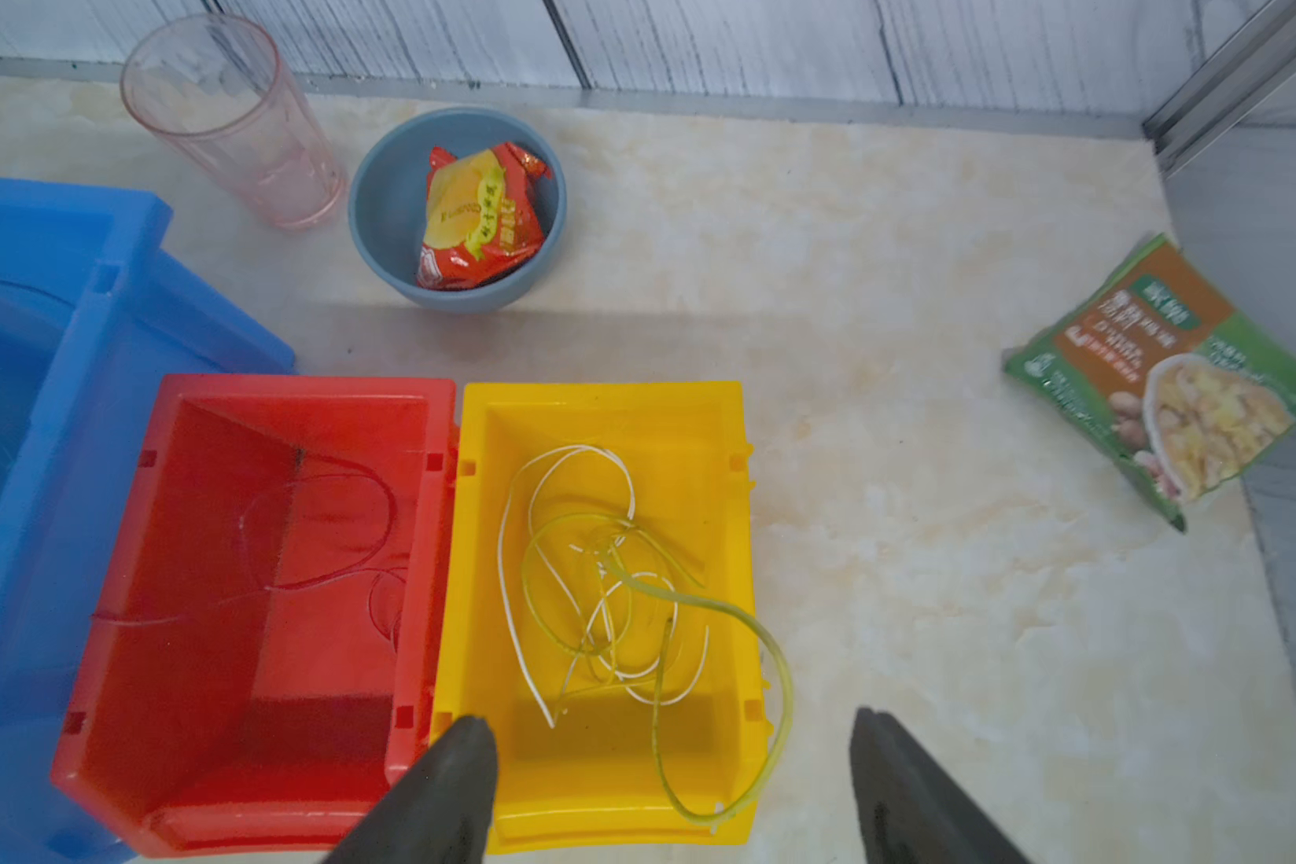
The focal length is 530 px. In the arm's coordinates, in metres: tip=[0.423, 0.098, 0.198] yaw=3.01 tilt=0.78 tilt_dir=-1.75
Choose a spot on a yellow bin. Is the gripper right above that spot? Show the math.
Yellow bin: at (601, 395)
Where the gripper would land: (662, 649)
Error right in the picture ≈ -0.029 m
Error up in the picture ≈ 0.098 m
Picture right, in the arm's axes = (cos(yaw), sin(yaw)) = (cos(3.01), sin(3.01)) = (-0.991, 0.131)
Picture up, in the arm's axes = (-sin(yaw), cos(yaw)) = (-0.131, -0.991)
Move = error right × picture right + error up × picture up = -0.029 × (-0.991, 0.131) + 0.098 × (-0.131, -0.991) = (0.016, -0.101) m
Target = tip + move = (0.423, 0.098) + (0.016, -0.101) = (0.439, -0.003) m
Distance to move = √(0.016² + (-0.101)²) = 0.102 m
Lined up (within 0.02 m)? 0.102 ≥ 0.02, so no
